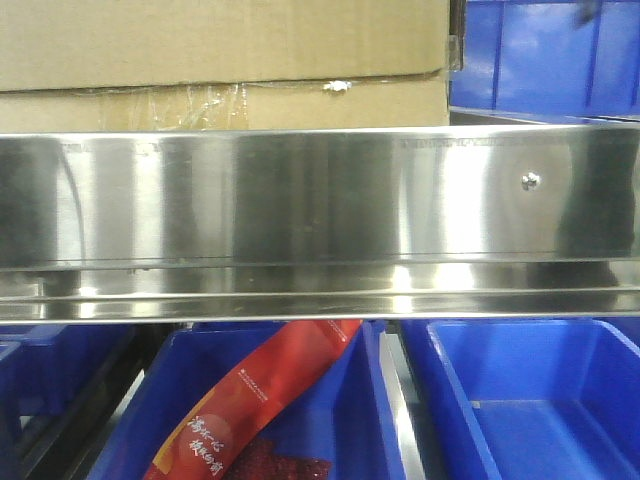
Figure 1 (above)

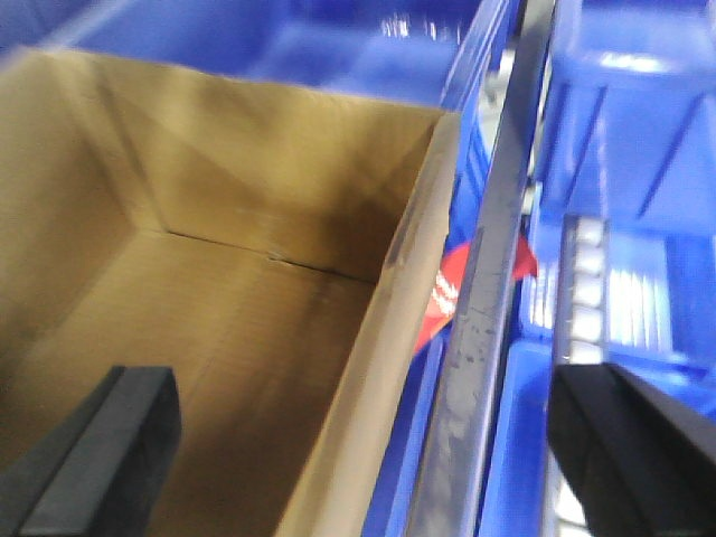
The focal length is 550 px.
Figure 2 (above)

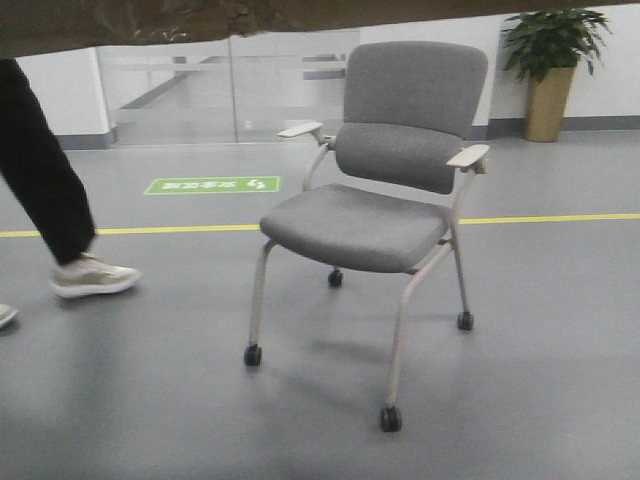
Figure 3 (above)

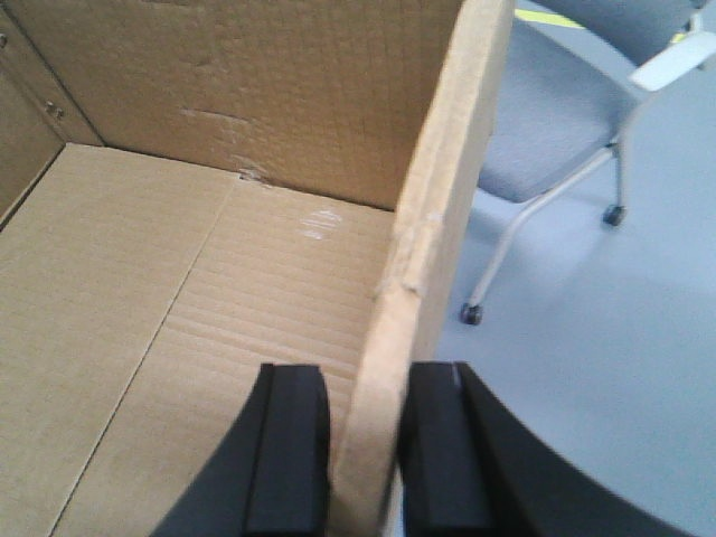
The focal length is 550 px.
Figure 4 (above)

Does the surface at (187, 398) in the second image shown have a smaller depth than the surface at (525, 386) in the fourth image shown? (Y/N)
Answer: Y
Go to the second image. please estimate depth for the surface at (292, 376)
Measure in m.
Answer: 0.434
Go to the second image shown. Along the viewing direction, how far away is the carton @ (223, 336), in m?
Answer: 0.468
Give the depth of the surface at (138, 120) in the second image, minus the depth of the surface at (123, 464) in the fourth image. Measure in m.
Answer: 0.164
